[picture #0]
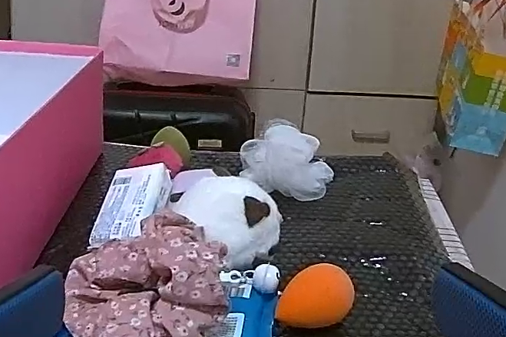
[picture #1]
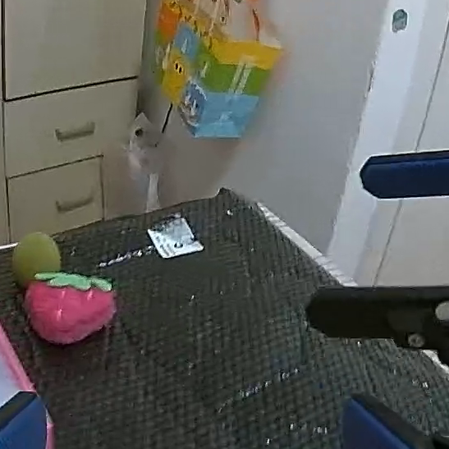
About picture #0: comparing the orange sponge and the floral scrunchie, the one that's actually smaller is the orange sponge.
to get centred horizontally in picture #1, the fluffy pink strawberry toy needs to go right.
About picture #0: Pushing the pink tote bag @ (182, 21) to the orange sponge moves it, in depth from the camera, closer
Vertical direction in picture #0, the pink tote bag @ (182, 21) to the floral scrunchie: down.
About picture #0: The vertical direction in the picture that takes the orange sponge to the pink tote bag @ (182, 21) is up.
